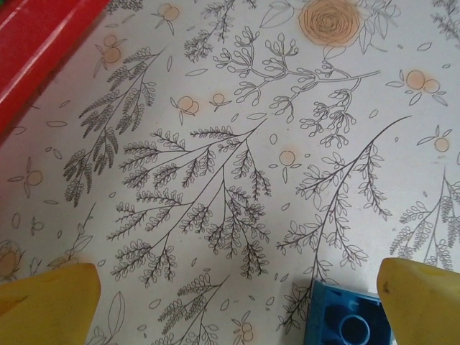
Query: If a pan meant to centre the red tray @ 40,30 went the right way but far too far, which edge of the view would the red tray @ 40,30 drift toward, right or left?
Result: Right
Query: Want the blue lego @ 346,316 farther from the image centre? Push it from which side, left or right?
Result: Left
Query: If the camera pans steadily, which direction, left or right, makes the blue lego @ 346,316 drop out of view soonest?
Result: Left
